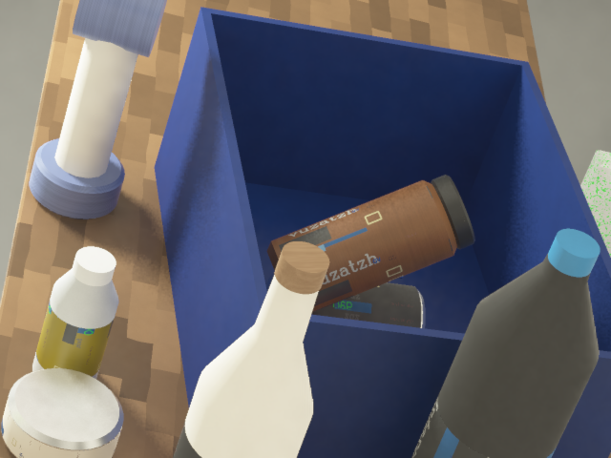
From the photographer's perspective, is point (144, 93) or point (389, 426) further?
point (144, 93)

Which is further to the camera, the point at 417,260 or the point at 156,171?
the point at 156,171

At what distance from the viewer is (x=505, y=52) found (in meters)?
2.11

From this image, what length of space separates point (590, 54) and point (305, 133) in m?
2.08

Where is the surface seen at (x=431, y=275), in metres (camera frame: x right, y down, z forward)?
(0.112, 0.041, 1.742)

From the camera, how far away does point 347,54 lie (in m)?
1.71

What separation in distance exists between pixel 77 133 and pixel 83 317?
0.778 ft

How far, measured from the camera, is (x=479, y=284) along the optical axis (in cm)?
175.1

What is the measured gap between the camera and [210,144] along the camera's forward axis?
1.56 meters

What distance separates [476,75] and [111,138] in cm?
33.2

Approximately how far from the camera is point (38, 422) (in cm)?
140.7

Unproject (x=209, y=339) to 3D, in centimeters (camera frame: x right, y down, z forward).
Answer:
(-7.2, 8.3, 148.4)

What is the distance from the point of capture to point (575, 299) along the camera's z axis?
127.8cm

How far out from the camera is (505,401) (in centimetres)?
129.8

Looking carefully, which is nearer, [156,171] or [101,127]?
[101,127]

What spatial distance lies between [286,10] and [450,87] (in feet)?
1.17

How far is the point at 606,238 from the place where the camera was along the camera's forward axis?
2963 millimetres
